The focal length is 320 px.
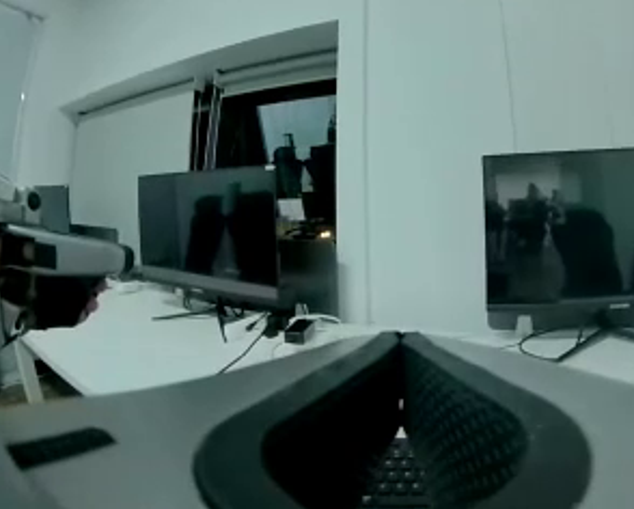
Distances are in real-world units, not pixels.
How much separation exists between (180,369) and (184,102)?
4.408ft

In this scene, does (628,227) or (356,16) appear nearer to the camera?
(628,227)

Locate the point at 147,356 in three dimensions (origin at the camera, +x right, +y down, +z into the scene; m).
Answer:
(-0.419, 0.261, 0.812)

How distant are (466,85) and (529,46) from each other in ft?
0.790

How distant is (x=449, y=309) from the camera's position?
0.931 m

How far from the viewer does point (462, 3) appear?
763mm

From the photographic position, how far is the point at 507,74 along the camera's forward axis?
746mm

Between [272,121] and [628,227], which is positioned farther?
[272,121]

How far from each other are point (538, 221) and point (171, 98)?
70.28 inches

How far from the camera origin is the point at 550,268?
23.77 inches

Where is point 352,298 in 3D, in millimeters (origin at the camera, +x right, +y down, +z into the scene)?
(111, 143, 1063)

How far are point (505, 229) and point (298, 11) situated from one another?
108.6cm

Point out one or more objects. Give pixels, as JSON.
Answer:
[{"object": "keyboard", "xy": [393, 471]}]

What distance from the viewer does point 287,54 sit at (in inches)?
48.74

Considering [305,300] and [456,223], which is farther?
[305,300]

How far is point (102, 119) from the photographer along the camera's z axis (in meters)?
1.941

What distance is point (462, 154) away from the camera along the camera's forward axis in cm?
85.0

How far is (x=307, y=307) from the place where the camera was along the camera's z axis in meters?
1.046
